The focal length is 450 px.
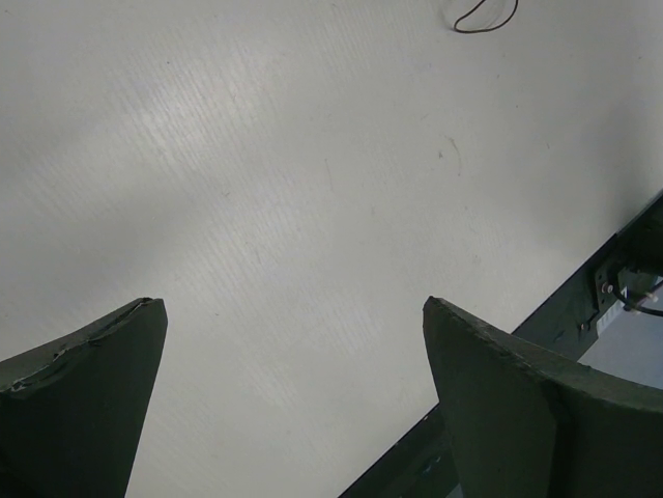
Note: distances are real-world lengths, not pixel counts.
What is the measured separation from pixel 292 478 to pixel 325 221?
22.0 cm

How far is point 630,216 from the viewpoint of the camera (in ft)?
1.83

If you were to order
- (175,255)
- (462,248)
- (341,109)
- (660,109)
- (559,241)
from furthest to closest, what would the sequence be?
(660,109) → (559,241) → (462,248) → (341,109) → (175,255)

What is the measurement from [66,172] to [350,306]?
221 millimetres

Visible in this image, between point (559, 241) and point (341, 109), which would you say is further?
point (559, 241)

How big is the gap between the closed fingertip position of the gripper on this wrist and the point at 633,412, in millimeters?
103

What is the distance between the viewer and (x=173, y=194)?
0.864 feet

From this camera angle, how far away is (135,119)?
0.794ft

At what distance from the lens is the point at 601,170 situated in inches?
19.65

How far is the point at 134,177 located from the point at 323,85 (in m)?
0.14

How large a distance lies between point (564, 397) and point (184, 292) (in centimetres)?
24.6

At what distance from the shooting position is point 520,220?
0.45 metres

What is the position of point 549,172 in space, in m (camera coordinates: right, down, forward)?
(0.211, -0.074, 0.452)

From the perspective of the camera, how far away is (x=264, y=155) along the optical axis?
289 mm

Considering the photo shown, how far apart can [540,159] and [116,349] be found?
0.43 meters

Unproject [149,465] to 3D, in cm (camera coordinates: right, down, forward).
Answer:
(-12.6, 15.0, 29.9)

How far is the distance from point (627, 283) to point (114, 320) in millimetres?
637

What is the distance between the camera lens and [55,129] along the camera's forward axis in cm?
22.2

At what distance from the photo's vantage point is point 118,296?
260 millimetres

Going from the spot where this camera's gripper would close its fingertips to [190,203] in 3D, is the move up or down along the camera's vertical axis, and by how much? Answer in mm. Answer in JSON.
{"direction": "up", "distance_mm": 47}

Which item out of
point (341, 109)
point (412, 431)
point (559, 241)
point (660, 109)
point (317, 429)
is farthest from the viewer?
point (660, 109)

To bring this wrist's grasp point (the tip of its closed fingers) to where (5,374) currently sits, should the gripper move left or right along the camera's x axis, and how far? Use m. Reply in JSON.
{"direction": "left", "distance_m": 0.048}

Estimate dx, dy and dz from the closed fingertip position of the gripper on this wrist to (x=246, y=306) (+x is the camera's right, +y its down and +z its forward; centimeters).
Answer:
(-4.7, 2.0, 16.0)

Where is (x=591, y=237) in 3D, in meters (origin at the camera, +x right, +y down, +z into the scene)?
(0.289, -0.013, 0.524)

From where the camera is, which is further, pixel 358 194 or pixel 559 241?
pixel 559 241

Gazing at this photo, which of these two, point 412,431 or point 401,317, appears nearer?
point 401,317

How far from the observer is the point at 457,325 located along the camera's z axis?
0.12 m
